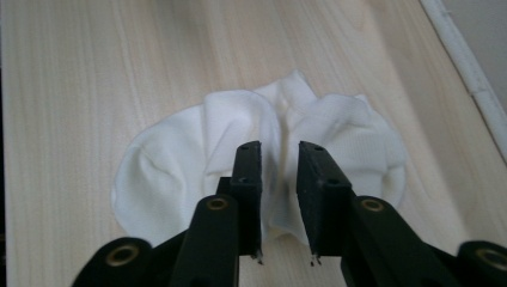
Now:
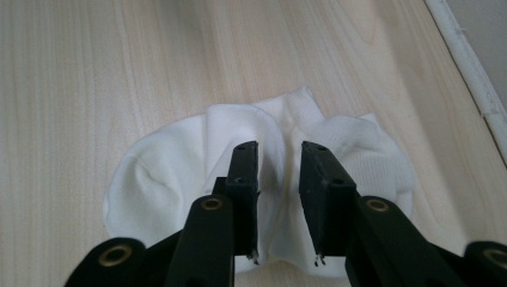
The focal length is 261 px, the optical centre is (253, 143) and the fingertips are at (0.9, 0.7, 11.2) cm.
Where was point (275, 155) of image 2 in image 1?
[270, 137]
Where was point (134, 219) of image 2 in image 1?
[141, 205]
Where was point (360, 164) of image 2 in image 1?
[352, 141]
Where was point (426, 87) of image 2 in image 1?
[415, 69]
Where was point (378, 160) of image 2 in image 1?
[369, 137]
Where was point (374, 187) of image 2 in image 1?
[366, 162]
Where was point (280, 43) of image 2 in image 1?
[272, 33]
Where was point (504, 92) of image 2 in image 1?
[490, 70]
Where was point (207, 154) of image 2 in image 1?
[207, 140]
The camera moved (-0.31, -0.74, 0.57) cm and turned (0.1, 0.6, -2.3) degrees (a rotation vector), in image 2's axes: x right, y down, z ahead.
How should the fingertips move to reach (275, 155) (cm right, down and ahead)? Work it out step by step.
Same point in image 1: (270, 137)
Lens distortion: small
Without the rotation = (270, 137) rotated by (-0.1, -0.6, 2.3) degrees = (267, 138)
Parallax in y = 138 - 155 = -17 px
Pixels from centre = 138 - 143 = -5 px
Depth = (focal length * move down - pixels from centre * move ahead) / parallax = (261 * (-0.74) - (-5) * 0.57) / (-17) = (-193.14 - (-2.85)) / (-17) = -190.29 / (-17) = 11.2 cm
Right of the camera = (x - centre x) * depth / focal length = (275 - 253) * 11.2 / 261 = 0.9 cm
Down from the camera = (y - centre y) * depth / focal length = (155 - 143) * 11.2 / 261 = 0.5 cm
From the fingertips = (right, down, depth) - fingertips = (0.9, 0.5, 11.2) - (0.9, 0.7, 11.2) = (0.0, -0.2, 0.0) cm
Between the fingers? yes
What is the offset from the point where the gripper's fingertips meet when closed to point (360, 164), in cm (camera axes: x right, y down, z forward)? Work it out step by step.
Same point in image 1: (352, 141)
Lens distortion: small
Without the rotation = (352, 141) rotated by (-0.1, -0.6, 2.3) degrees = (349, 145)
Parallax in y = 145 - 164 = -19 px
Pixels from centre = 145 - 143 = 2 px
Depth = (focal length * move down - pixels from centre * move ahead) / parallax = (261 * (-0.74) - 2 * 0.57) / (-19) = (-193.14 - 1.14) / (-19) = -194.28 / (-19) = 10.2 cm
Right of the camera = (x - centre x) * depth / focal length = (360 - 253) * 10.2 / 261 = 4.2 cm
Down from the camera = (y - centre y) * depth / focal length = (164 - 143) * 10.2 / 261 = 0.8 cm
From the fingertips = (right, down, depth) - fingertips = (4.2, 0.8, 10.2) - (0.9, 0.7, 11.2) = (3.3, 0.1, -1.0) cm
Between the fingers? maybe
